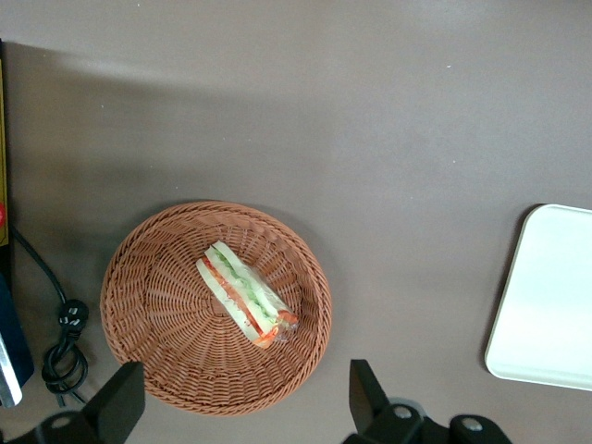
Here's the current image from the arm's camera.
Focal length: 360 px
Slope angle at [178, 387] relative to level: 53 deg
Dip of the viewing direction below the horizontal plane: 80 deg
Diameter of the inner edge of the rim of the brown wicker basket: 27.4 cm
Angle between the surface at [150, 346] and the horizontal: 56 deg
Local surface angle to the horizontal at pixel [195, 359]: 2 deg
